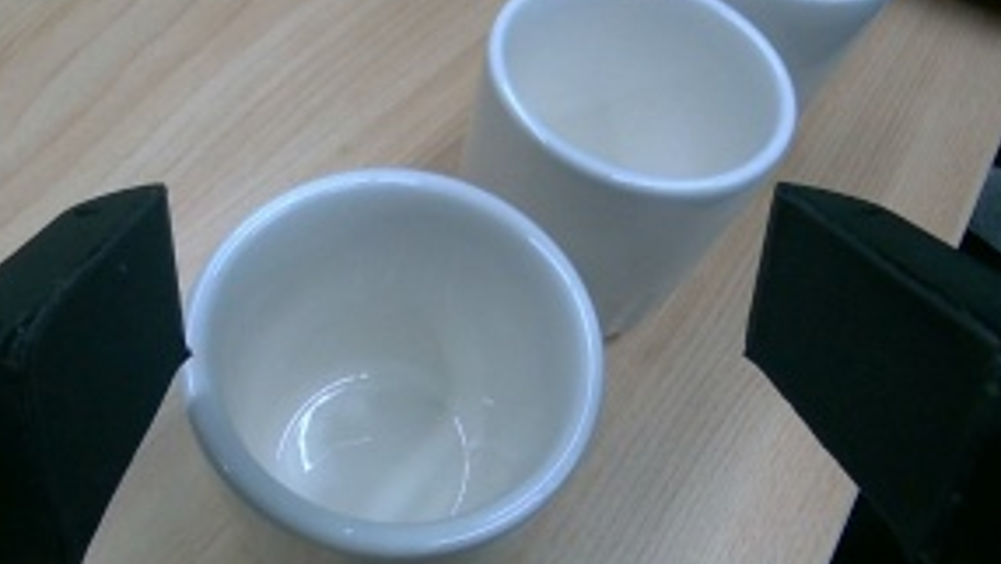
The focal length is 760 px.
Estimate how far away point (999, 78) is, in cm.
27.4
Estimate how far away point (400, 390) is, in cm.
17.8
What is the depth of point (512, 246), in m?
0.130
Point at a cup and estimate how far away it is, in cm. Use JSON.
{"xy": [393, 369], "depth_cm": 17.5}
